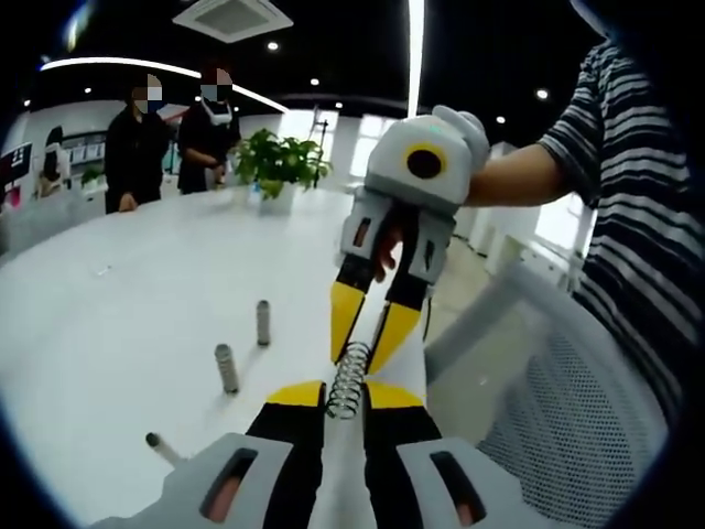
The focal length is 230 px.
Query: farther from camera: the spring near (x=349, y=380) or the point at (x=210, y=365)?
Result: the point at (x=210, y=365)
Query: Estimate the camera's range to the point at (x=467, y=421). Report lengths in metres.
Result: 0.184 metres
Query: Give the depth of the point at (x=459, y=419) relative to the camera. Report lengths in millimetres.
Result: 196 millimetres
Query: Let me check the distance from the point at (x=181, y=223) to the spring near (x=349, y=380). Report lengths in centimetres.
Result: 75.3 centimetres
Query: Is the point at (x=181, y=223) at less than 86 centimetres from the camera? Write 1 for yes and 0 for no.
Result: 1
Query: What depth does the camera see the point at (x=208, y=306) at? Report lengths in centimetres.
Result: 28.7 centimetres
